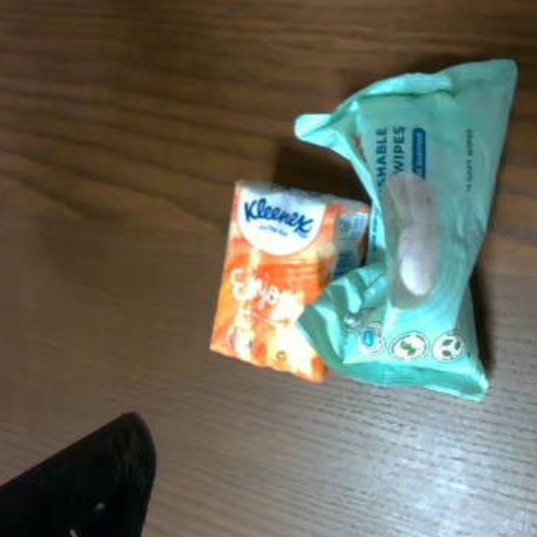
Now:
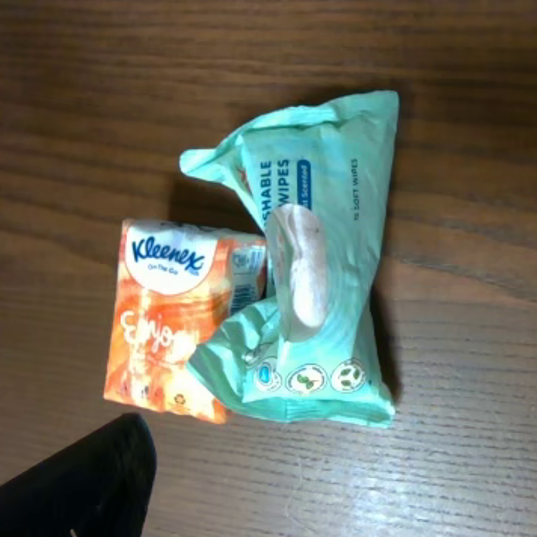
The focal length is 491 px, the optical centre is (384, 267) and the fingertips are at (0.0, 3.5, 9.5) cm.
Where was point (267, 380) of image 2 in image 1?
[371, 344]
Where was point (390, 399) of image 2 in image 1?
[484, 373]
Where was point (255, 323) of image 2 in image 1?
[358, 288]
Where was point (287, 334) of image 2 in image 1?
[394, 300]
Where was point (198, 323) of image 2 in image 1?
[304, 284]
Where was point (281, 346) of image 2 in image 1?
[388, 312]
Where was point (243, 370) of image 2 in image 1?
[345, 333]
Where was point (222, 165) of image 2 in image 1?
[337, 130]
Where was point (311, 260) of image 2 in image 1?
[421, 229]
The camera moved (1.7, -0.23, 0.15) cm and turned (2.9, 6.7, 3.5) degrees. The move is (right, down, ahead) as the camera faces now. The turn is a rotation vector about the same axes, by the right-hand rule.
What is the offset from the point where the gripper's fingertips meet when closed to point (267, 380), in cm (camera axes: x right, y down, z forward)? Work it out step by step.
In image 1: (371, 344)
Lens distortion: small
With the camera's turn undone = (371, 344) rotated by (-2.9, -6.7, -3.5) degrees = (318, 373)
Shift in x = 318 - 267 = 51 px
Pixels from centre = 318 - 384 = -66 px
Depth = (focal length * move right - pixels from centre * move ahead) / shift = (491 * 1.7 - (-66) * 0.15) / 51 = (834.7 - (-9.9)) / 51 = 844.6 / 51 = 16.6 cm
Right of the camera = (x - centre x) * depth / focal length = (267 - 384) * 16.6 / 491 = -4.0 cm
Down from the camera = (y - centre y) * depth / focal length = (380 - 267) * 16.6 / 491 = 3.8 cm
Offset = (right, down, depth) - fingertips = (-4.0, 3.8, 16.6) - (0.0, 3.5, 9.5) = (-4.0, 0.3, 7.1) cm
Would closing now pinch that exact spot? no
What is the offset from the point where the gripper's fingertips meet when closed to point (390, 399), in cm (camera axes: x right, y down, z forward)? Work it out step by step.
In image 1: (484, 373)
Lens distortion: small
With the camera's turn undone = (484, 373) rotated by (-2.9, -6.7, -3.5) degrees = (433, 393)
Shift in x = 433 - 390 = 43 px
Pixels from centre = 433 - 384 = 49 px
Depth = (focal length * move right - pixels from centre * move ahead) / shift = (491 * 1.7 - 49 * 0.15) / 43 = (834.7 - 7.35) / 43 = 827.35 / 43 = 19.2 cm
Right of the camera = (x - centre x) * depth / focal length = (390 - 384) * 19.2 / 491 = 0.2 cm
Down from the camera = (y - centre y) * depth / focal length = (399 - 267) * 19.2 / 491 = 5.2 cm
Offset = (right, down, depth) - fingertips = (0.2, 5.2, 19.2) - (0.0, 3.5, 9.5) = (0.2, 1.7, 9.7) cm
Would closing now pinch that exact spot? no
